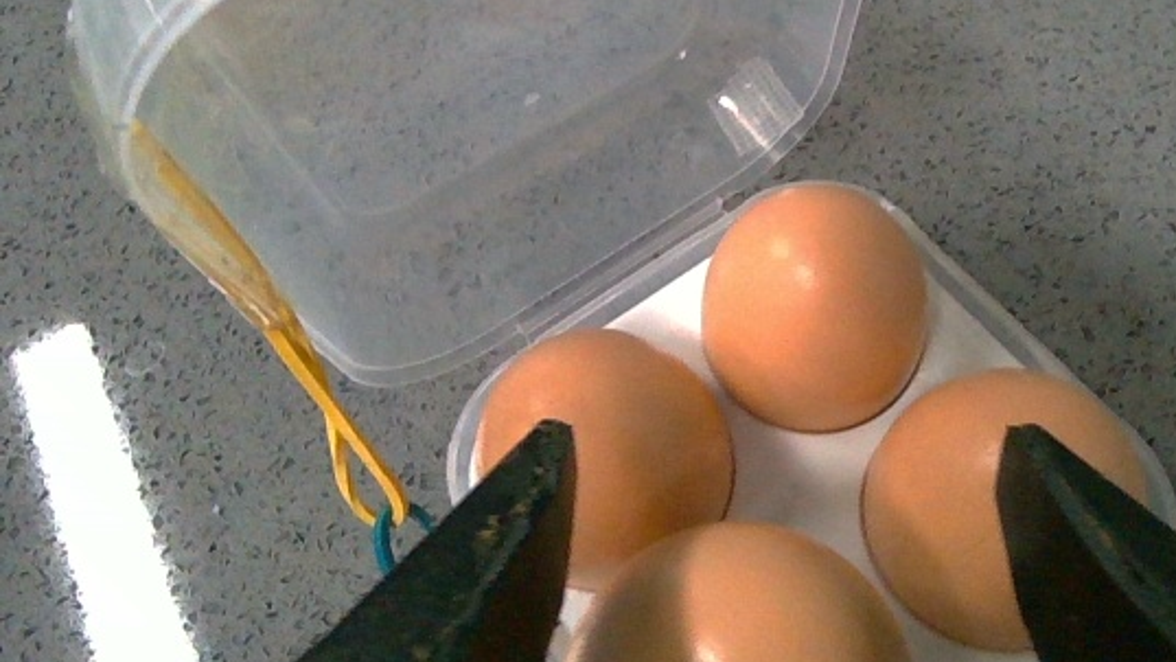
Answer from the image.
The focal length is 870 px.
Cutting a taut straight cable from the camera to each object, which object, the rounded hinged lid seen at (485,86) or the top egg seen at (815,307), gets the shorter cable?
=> the top egg
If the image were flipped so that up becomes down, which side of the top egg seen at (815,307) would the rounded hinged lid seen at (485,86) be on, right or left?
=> left
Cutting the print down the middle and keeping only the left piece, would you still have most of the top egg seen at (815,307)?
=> no
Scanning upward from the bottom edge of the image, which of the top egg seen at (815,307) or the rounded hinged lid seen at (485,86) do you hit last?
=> the rounded hinged lid
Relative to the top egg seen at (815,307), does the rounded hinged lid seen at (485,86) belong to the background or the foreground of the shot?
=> the background
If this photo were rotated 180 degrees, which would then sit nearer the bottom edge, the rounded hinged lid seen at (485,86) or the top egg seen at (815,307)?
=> the rounded hinged lid
